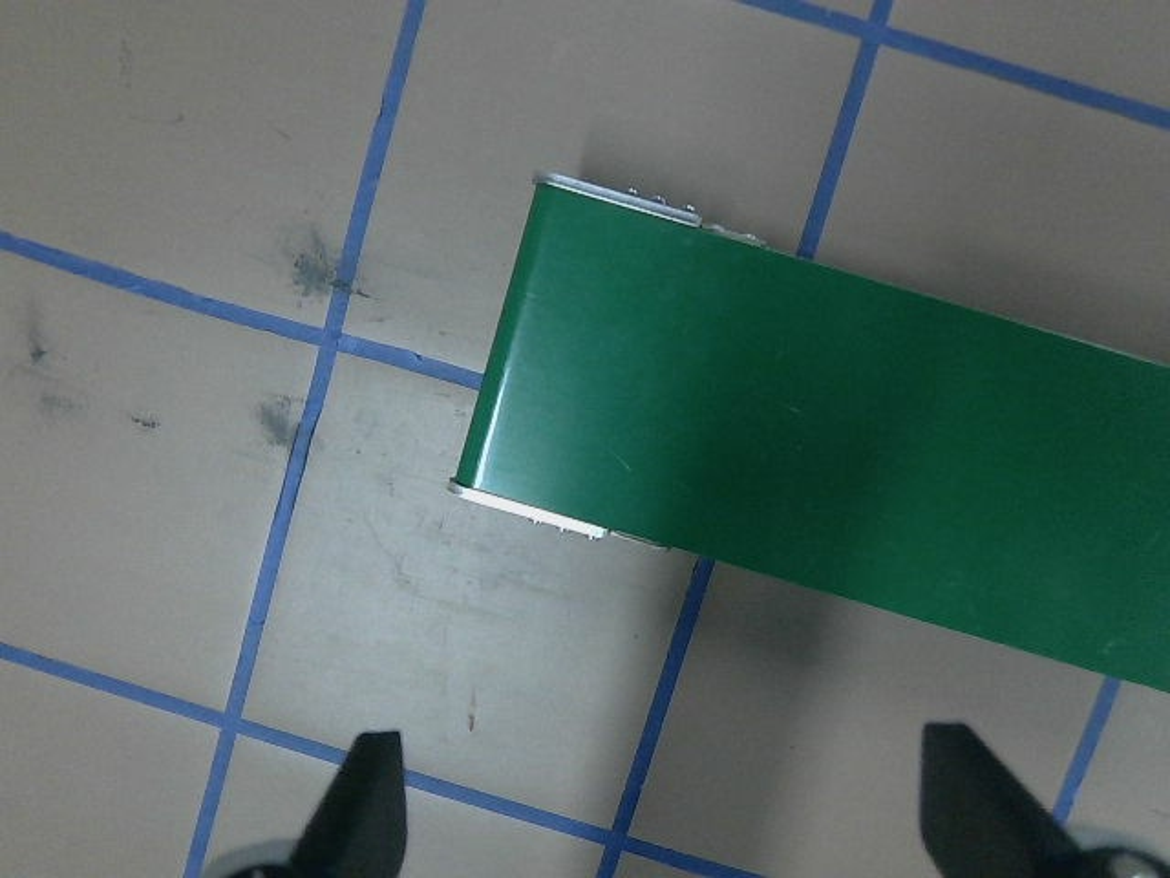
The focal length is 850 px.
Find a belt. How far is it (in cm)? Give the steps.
Pixel: (823, 439)
Opposite edges: (810, 585), (896, 288)
Size in the image = √((896 − 810)² + (585 − 288)²) = 309 px
Physical size ≈ 14.7 cm
Distance = focal length × physical size ÷ size in the image = 850 × 14.7 ÷ 309 = 40.4 cm
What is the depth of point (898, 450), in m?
0.402
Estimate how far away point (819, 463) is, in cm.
40.4
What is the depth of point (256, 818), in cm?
51.1
